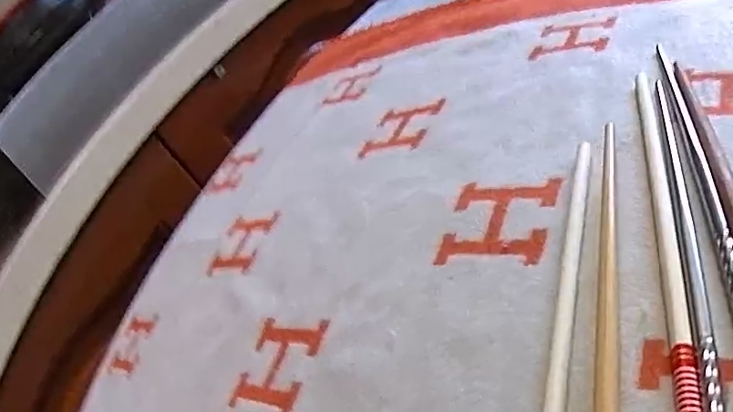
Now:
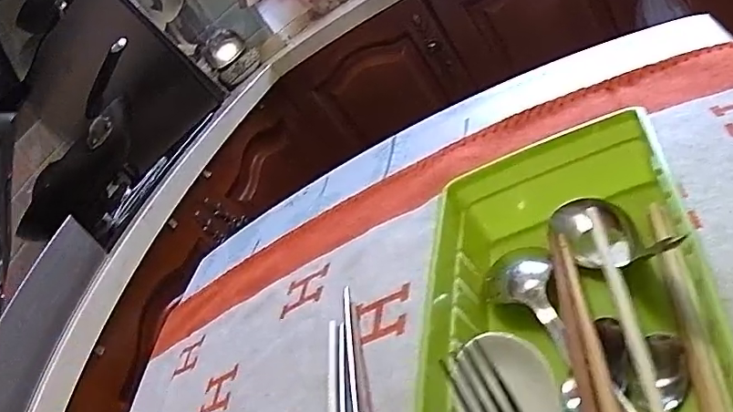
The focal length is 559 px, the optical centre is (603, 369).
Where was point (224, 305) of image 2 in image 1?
[420, 39]
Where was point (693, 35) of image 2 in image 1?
out of view
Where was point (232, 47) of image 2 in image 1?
out of view
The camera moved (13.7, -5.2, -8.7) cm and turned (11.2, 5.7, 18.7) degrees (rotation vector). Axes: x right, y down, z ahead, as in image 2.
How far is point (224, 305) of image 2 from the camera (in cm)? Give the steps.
Match in image 1: (420, 39)
Lens distortion: too large to triangulate
Depth by eye ≈ 44.7 cm
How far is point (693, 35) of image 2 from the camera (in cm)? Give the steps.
Match in image 1: out of view, so can't triangulate
Depth by eye ≈ 42.4 cm
